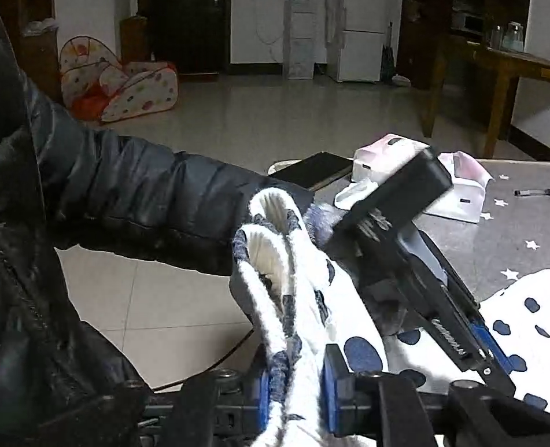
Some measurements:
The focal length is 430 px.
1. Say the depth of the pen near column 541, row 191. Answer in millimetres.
669
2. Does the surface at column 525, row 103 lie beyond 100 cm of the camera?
Yes.
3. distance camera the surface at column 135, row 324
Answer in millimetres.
1320
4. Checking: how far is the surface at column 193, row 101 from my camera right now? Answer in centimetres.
363.1
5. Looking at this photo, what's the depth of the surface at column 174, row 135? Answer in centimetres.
285.2
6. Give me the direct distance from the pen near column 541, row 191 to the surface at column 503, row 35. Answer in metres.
2.558
